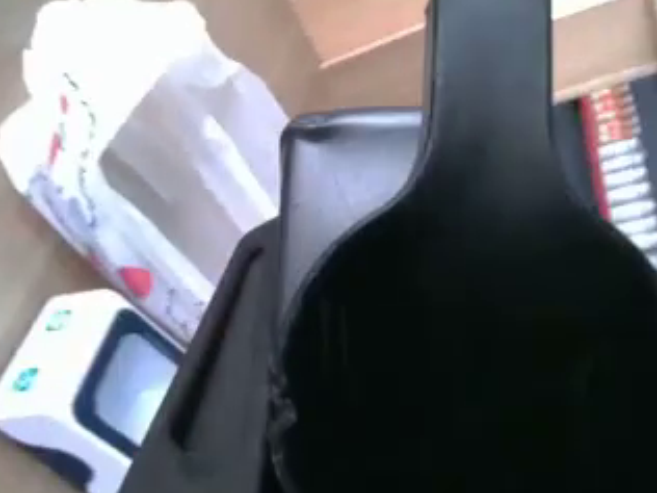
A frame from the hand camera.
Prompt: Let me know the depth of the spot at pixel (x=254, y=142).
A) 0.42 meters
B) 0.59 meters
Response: B

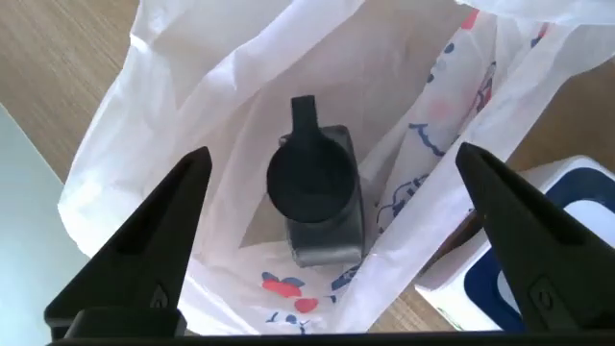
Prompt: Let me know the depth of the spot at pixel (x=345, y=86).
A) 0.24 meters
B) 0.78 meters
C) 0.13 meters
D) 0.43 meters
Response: A

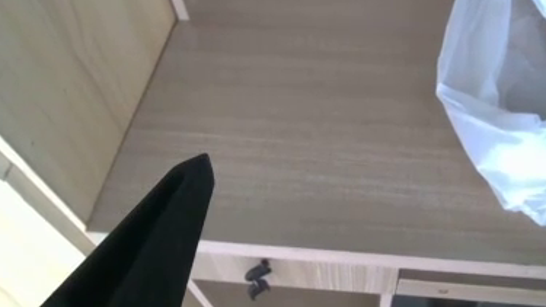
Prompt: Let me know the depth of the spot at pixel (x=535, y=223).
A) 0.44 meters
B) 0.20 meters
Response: A

